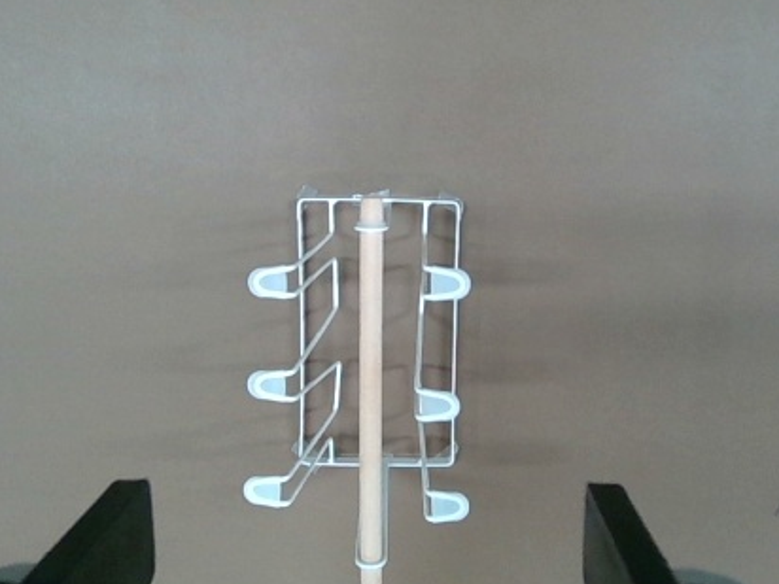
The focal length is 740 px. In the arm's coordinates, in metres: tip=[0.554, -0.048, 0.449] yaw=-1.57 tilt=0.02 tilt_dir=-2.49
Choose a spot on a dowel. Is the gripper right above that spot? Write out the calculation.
Dowel: pixel (373, 223)
Where the gripper would land: (396, 270)
Error right in the picture ≈ -0.010 m
Error up in the picture ≈ 0.051 m
Picture right, in the arm's axes = (cos(yaw), sin(yaw)) = (cos(-1.57), sin(-1.57)) = (0.001, -1.000)
Picture up, in the arm's axes = (-sin(yaw), cos(yaw)) = (1.000, 0.001)
Move = error right × picture right + error up × picture up = -0.010 × (0.001, -1.000) + 0.051 × (1.000, 0.001) = (0.051, 0.010) m
New position = tip + move = (0.554, -0.048) + (0.051, 0.010) = (0.605, -0.038) m
Distance to move = √(0.051² + 0.010²) = 0.052 m
Lined up (within 0.02 m)? 0.052 ≥ 0.02, so no
